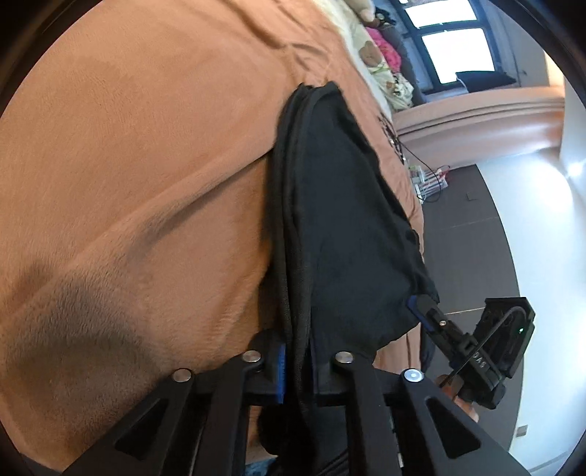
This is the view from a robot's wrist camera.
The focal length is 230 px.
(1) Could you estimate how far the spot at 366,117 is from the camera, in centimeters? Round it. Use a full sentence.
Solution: Along the camera's viewing axis, the spot at 366,117 is 43 centimeters out.
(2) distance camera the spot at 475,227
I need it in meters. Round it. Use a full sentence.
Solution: Relative to the camera, the spot at 475,227 sits at a depth of 1.35 meters.
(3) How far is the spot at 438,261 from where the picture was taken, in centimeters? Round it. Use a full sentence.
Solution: Along the camera's viewing axis, the spot at 438,261 is 147 centimeters out.
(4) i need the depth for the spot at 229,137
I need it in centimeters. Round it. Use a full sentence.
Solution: The spot at 229,137 appears at a camera distance of 11 centimeters.
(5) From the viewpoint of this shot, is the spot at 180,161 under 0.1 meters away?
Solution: yes
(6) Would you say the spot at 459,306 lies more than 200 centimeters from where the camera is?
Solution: no
